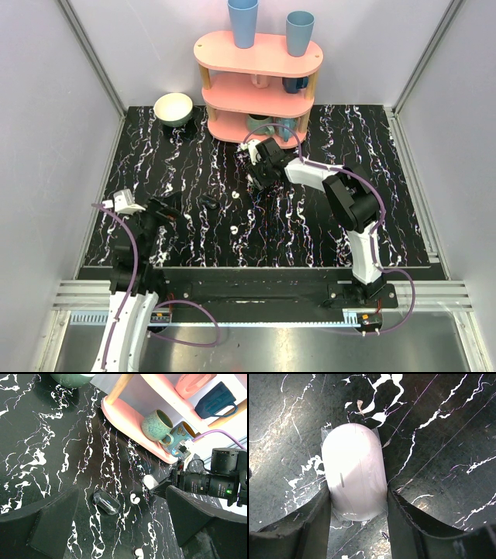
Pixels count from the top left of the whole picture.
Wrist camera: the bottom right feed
Q1. How far back from the lens is the white charging case at (353, 473)? Round it.
A1. 5 inches

Q2. Order pixel (289, 552) and pixel (486, 377) by distance to the camera: which is closest?
A2. Pixel (289, 552)

Q3. Which is closer to where the photo was taken from, pixel (350, 511) or pixel (382, 513)?
A3. Pixel (350, 511)

Q4. What's the camera's distance to pixel (321, 549)? Round it.
A4. 4 inches

Q5. Give me the range from the camera to pixel (262, 477). Round it.
A5. 6 inches

Q6. Estimate the true distance between pixel (486, 377) and the white charging case at (353, 473). Round it.
A6. 4 inches

Q7. Report the depth value at pixel (443, 423). Round it.
A7. 6 inches

